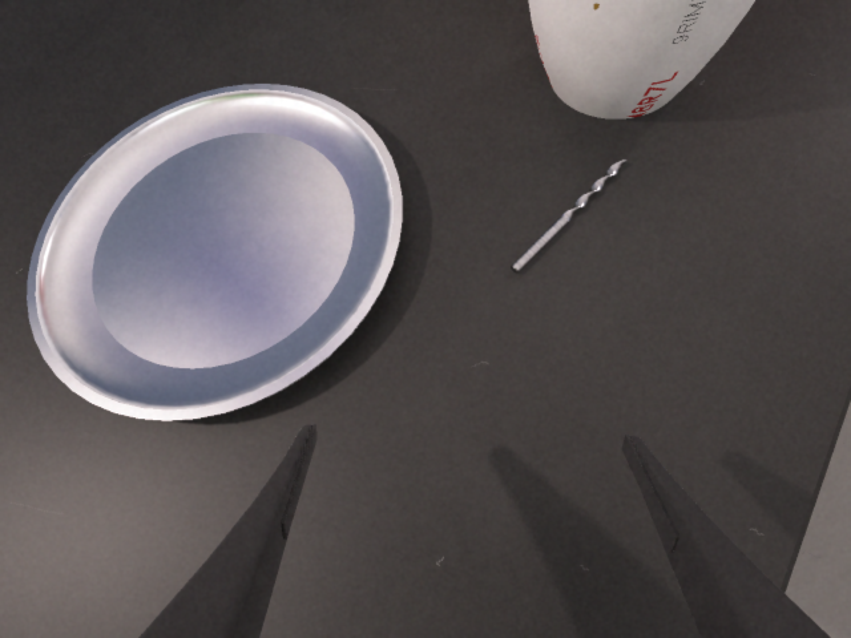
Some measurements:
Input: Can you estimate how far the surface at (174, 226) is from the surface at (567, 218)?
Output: 137 millimeters
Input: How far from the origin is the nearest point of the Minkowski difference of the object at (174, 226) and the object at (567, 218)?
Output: 36 millimeters
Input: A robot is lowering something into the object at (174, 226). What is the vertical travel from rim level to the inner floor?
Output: 7 millimeters
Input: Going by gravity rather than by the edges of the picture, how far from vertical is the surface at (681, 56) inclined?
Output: 12 degrees
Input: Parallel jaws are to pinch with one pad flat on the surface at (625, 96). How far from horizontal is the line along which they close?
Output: 16 degrees
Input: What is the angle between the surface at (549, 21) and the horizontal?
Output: 81 degrees
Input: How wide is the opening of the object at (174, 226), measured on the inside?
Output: 125 millimeters
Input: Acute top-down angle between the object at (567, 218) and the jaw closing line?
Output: 47 degrees
